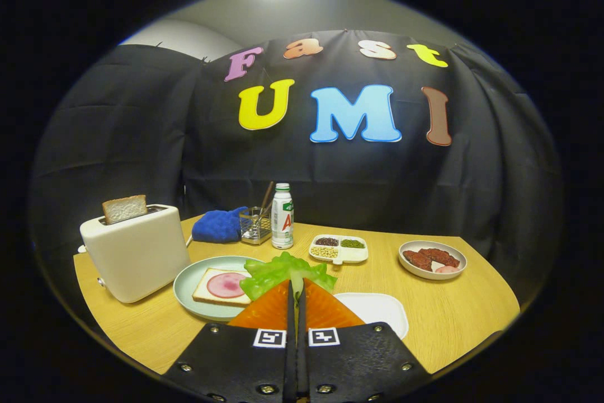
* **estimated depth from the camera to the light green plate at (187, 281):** 28.4cm
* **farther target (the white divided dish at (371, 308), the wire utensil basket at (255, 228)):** The wire utensil basket
